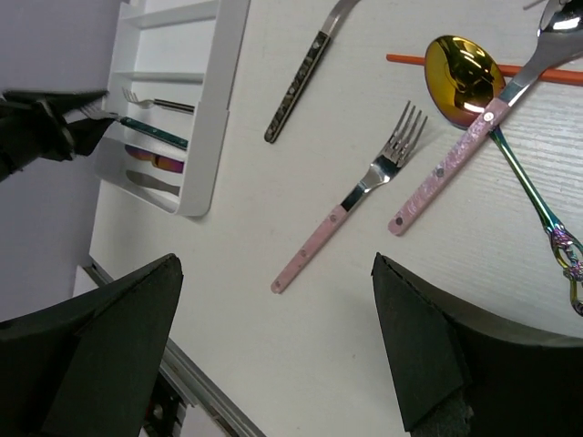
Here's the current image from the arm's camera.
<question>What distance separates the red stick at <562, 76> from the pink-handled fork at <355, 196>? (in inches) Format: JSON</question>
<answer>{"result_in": 6.1}</answer>
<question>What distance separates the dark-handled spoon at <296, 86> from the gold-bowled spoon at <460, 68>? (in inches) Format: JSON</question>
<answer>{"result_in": 6.2}</answer>
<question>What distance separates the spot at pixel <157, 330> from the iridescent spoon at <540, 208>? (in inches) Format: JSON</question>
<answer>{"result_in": 9.0}</answer>
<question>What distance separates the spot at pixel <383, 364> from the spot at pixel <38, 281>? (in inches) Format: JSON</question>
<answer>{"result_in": 26.9}</answer>
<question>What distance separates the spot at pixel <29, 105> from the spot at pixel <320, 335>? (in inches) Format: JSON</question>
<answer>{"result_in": 16.7}</answer>
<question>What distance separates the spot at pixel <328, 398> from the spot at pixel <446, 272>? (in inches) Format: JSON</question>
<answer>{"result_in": 6.3}</answer>
